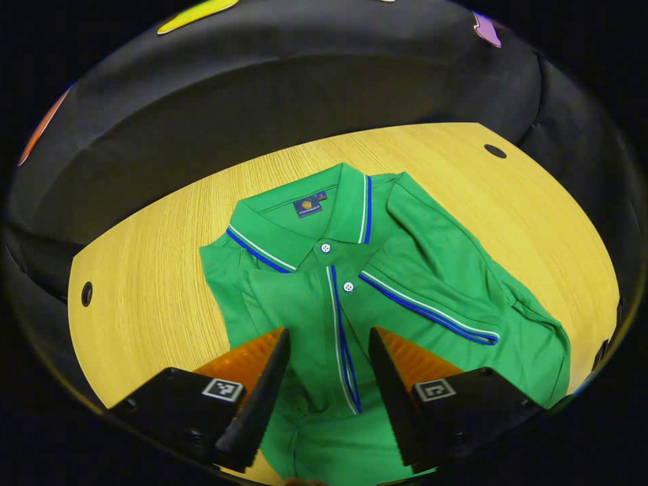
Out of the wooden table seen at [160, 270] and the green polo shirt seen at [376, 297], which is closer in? green polo shirt
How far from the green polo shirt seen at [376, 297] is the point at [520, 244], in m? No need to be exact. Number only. 0.21
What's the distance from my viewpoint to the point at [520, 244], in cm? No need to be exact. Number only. 18
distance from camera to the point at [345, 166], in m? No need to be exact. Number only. 0.25
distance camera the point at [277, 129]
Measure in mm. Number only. 282
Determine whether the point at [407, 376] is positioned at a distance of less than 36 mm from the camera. No
